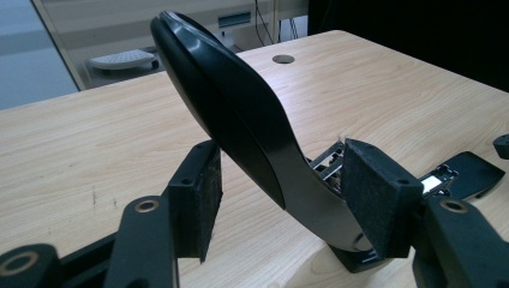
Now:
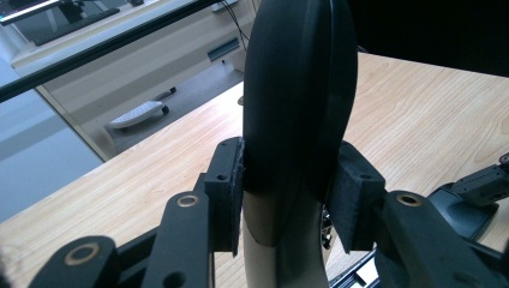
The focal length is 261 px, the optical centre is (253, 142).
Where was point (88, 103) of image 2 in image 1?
[82, 29]
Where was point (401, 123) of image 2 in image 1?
[426, 106]
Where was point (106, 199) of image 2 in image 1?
[137, 109]
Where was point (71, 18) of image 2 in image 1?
out of view
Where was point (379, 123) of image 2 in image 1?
[408, 102]
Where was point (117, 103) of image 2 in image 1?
[112, 39]
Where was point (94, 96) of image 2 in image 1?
[91, 24]
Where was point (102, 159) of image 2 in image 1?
[81, 93]
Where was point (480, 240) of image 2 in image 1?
[490, 193]
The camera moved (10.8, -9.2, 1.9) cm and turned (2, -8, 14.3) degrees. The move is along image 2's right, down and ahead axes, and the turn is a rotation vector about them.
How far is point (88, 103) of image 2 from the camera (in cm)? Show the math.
Same point in image 1: (82, 29)
Lens distortion: small
With the camera's turn undone = (82, 29) rotated by (-2, 8, -14.3) degrees = (112, 85)
Shift in x = 112 - 88 = 24 px
Pixels from centre = 112 - 253 = -141 px
Depth = (focal length · move right - pixels from centre · move ahead) / shift = (261 · 10.8 - (-141) · 1.9) / 24 = (2818.8 - (-267.9)) / 24 = 3086.7 / 24 = 128.6 cm
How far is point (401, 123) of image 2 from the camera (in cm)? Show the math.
Same point in image 1: (426, 106)
Lens distortion: small
With the camera's turn undone = (426, 106) rotated by (-2, 8, -14.3) degrees = (467, 61)
Shift in x = 467 - 401 = 66 px
Pixels from centre = 467 - 253 = 214 px
Depth = (focal length · move right - pixels from centre · move ahead) / shift = (261 · 10.8 - 214 · 1.9) / 66 = (2818.8 - 406.6) / 66 = 2412.2 / 66 = 36.5 cm
